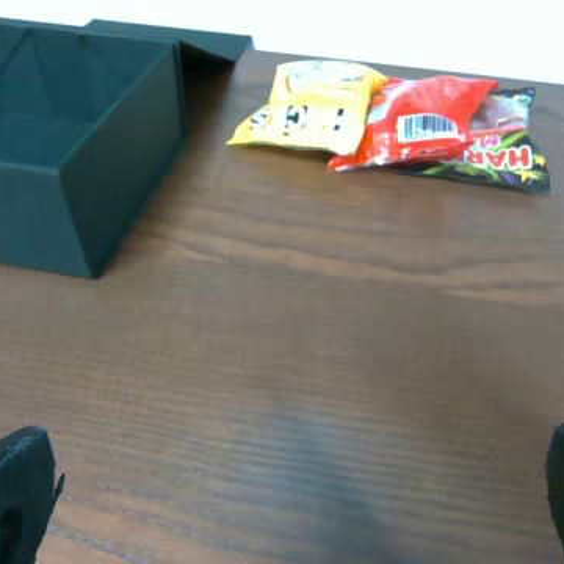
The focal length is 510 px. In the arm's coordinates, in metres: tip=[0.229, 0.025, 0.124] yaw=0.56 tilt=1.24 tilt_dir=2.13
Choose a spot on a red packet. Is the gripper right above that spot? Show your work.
Red packet: pixel (439, 122)
Where the gripper would land: below the picture
Error right in the picture ≈ 0.108 m
Error up in the picture ≈ 0.314 m
Picture right, in the arm's axes = (cos(yaw), sin(yaw)) = (cos(0.56), sin(0.56)) = (0.847, 0.531)
Picture up, in the arm's axes = (-sin(yaw), cos(yaw)) = (-0.531, 0.847)
Move = error right × picture right + error up × picture up = 0.108 × (0.847, 0.531) + 0.314 × (-0.531, 0.847) = (-0.075, 0.323) m
Target = tip + move = (0.229, 0.025) + (-0.075, 0.323) = (0.154, 0.348) m
Length of the move = √((-0.075)² + 0.323²) = 0.332 m
Lined up (within 0.02 m)? 0.332 ≥ 0.02, so no
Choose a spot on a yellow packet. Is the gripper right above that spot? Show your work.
Yellow packet: pixel (306, 107)
Where the gripper would land: below the picture
Error right in the picture ≈ 0.009 m
Error up in the picture ≈ 0.351 m
Picture right, in the arm's axes = (cos(yaw), sin(yaw)) = (cos(0.56), sin(0.56)) = (0.847, 0.531)
Picture up, in the arm's axes = (-sin(yaw), cos(yaw)) = (-0.531, 0.847)
Move = error right × picture right + error up × picture up = 0.009 × (0.847, 0.531) + 0.351 × (-0.531, 0.847) = (-0.179, 0.302) m
Target = tip + move = (0.229, 0.025) + (-0.179, 0.302) = (0.050, 0.327) m
Length of the move = √((-0.179)² + 0.302²) = 0.351 m
Lined up (within 0.02 m)? 0.351 ≥ 0.02, so no
